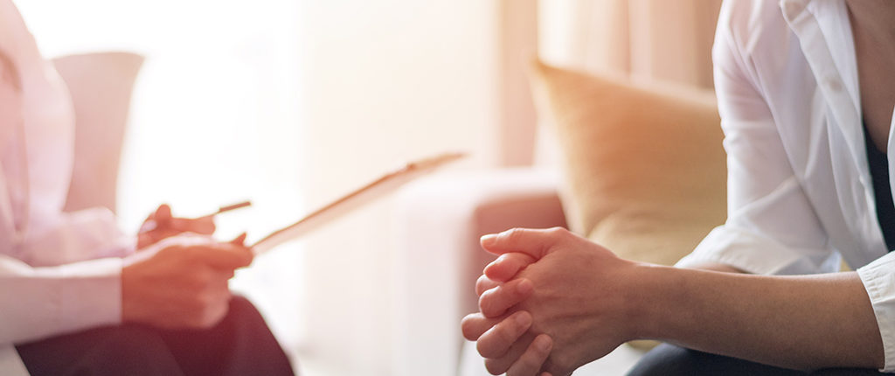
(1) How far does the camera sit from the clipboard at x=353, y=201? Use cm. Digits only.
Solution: 122
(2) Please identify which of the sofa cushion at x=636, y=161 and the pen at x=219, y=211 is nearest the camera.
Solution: pen
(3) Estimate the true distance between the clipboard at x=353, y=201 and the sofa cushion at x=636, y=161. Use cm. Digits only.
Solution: 53
